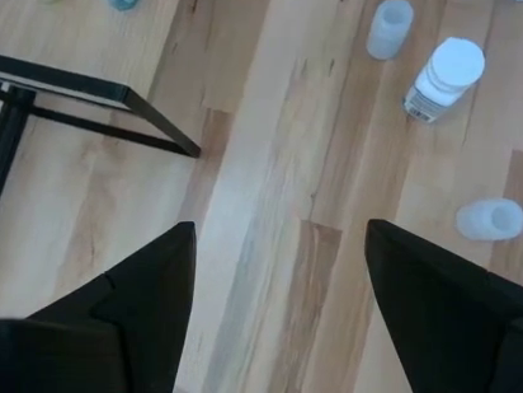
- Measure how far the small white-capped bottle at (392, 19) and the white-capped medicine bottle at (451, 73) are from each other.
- 75 millimetres
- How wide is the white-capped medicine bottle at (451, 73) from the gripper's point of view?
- 37 millimetres
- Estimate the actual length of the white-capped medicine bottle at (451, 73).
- 85 millimetres
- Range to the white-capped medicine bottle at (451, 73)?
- 318 millimetres
